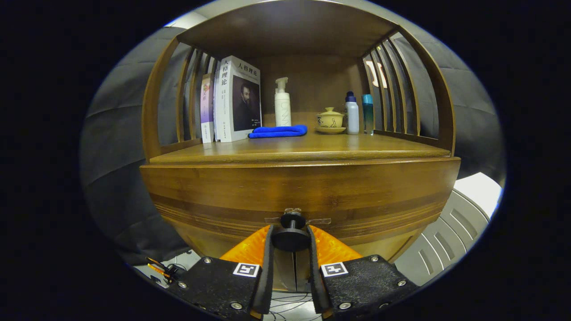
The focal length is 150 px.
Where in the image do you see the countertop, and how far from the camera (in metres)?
[339, 150], 0.149 metres

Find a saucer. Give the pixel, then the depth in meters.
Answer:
[331, 130], 0.356 meters

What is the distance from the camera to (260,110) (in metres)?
0.43

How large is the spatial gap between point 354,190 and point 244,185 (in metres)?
0.12

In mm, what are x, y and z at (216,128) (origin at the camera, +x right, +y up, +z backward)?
(-179, 109, -321)

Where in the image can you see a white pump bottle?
[282, 105]

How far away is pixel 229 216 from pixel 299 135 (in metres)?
0.25

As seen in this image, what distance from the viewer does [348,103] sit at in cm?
34.7

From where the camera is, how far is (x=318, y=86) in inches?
17.07

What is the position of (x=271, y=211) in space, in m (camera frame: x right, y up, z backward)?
(-0.019, -0.058, -0.155)

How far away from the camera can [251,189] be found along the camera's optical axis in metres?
0.15

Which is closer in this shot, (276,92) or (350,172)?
(350,172)

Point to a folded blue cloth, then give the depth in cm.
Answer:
(279, 131), 34.0 cm

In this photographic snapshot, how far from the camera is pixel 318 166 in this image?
0.448 feet

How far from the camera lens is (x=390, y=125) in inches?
13.23

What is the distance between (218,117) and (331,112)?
0.966ft

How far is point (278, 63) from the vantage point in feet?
1.35

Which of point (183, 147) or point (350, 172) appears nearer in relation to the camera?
point (350, 172)

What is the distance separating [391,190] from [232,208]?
189 mm

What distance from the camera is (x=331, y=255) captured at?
8.0cm

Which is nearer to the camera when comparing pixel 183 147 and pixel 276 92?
pixel 183 147

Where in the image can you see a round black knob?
(291,238)
